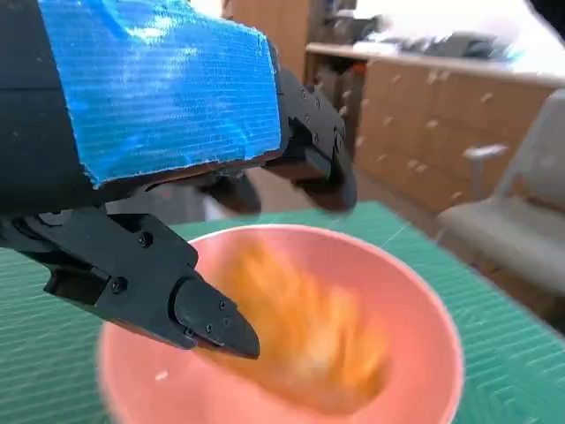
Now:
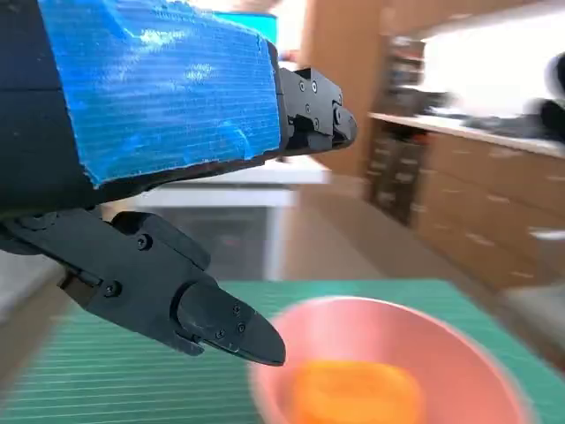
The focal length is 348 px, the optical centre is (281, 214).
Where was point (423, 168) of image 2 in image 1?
[362, 99]
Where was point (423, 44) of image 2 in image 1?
out of view
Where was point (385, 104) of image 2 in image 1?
[322, 34]
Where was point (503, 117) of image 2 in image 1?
[434, 37]
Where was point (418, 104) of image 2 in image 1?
[353, 32]
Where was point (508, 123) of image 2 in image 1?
[439, 43]
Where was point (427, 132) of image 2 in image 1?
[366, 62]
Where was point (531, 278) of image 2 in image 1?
[465, 198]
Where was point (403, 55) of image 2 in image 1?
out of view
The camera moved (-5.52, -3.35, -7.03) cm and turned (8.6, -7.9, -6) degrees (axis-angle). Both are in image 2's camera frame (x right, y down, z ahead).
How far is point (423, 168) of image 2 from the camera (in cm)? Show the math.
In image 1: (362, 99)
Lens distortion: small
Without the rotation = (362, 99) rotated by (-8.6, 7.9, 6) degrees = (420, 162)
Disparity in y = 162 − 168 = -6 px, too small to triangulate
Estimated depth ≈ 241.7 cm
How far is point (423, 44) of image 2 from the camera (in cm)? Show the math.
In image 1: out of view, so can't triangulate
Estimated depth ≈ 264.3 cm
